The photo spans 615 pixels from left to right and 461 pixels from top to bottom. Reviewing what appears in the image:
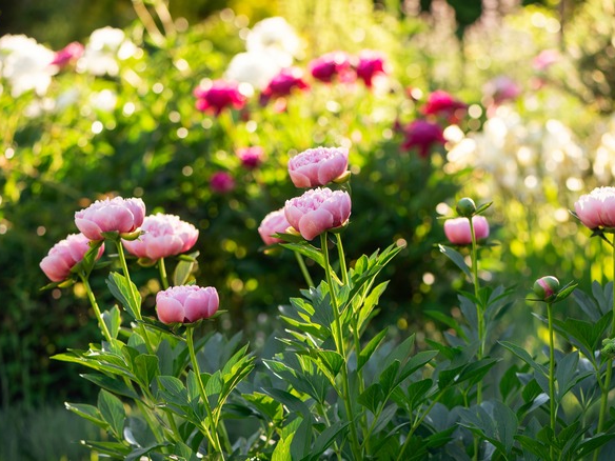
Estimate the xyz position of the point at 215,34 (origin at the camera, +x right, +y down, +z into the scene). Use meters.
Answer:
(-0.93, -1.99, 9.36)

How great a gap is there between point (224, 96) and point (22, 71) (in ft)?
3.04

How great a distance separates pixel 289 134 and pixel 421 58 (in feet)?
12.7

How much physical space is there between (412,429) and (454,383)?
0.11 metres

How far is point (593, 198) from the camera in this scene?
154 centimetres

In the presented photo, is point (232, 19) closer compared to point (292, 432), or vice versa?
point (292, 432)

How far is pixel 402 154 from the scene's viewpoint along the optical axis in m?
3.94

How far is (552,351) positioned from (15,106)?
292 centimetres

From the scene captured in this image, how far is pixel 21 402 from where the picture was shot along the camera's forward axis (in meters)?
3.65

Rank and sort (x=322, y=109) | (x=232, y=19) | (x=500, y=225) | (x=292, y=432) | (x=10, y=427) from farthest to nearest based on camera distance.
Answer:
(x=232, y=19), (x=322, y=109), (x=500, y=225), (x=10, y=427), (x=292, y=432)

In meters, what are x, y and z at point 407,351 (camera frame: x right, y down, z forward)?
(0.17, 0.21, 1.59)

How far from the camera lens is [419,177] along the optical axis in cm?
393

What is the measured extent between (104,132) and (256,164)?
763 millimetres

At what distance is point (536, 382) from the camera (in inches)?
67.0

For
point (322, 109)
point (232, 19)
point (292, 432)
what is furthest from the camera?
point (232, 19)

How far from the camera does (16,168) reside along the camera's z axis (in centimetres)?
359

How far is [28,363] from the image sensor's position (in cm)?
362

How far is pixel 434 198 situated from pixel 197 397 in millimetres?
2397

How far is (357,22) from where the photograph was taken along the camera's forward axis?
316 inches

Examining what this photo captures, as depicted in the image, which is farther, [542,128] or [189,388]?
[542,128]

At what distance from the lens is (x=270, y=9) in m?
11.7

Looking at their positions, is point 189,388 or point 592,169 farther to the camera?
point 592,169

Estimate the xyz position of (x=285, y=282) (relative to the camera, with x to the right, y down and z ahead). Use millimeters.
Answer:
(-92, 223, 3941)
